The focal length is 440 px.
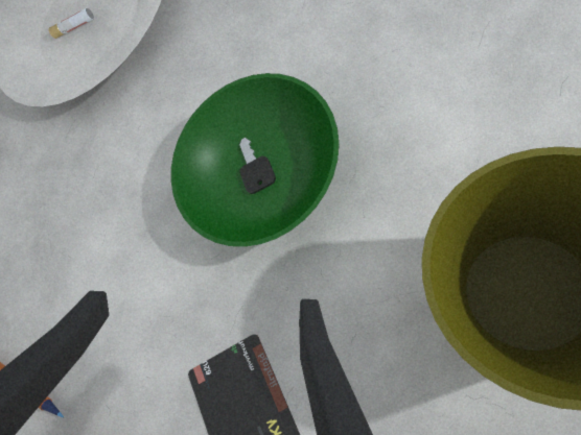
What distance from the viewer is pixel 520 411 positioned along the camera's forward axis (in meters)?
0.213

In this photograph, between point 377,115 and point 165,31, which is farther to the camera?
point 165,31

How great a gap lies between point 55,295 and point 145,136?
14.2 cm

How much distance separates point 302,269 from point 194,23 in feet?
0.745

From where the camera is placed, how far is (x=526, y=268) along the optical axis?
0.224 metres

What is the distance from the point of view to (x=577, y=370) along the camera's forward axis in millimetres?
170

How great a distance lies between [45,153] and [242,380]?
268 mm

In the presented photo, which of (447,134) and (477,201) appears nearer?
(477,201)

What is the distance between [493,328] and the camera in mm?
222

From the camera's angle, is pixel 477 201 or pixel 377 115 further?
pixel 377 115

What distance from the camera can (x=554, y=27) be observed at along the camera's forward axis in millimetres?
254

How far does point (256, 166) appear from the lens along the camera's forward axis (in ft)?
0.961

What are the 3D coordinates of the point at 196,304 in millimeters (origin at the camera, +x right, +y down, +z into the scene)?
(-62, 58, 291)

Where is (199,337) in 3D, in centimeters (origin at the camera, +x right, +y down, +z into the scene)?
(-5.9, 7.8, 28.4)

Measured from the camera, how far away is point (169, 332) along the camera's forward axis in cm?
29.3

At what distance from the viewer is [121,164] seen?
13.64 inches

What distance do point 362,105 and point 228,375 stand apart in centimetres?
19.0
